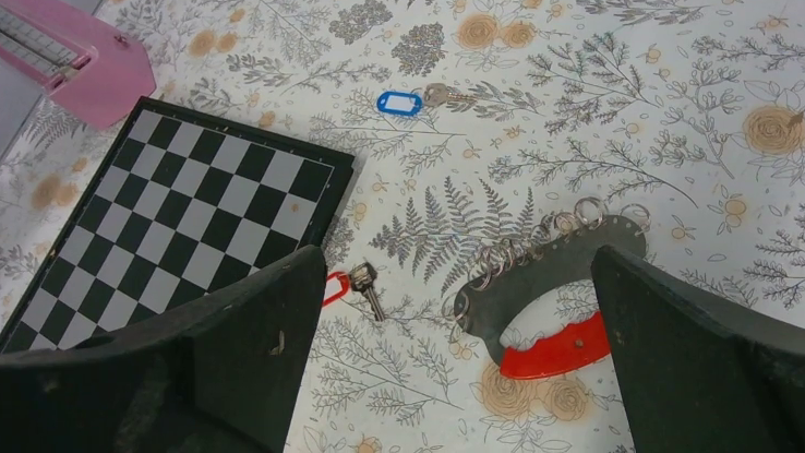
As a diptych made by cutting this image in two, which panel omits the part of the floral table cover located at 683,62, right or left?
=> left
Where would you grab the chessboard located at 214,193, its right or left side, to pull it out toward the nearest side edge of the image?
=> left
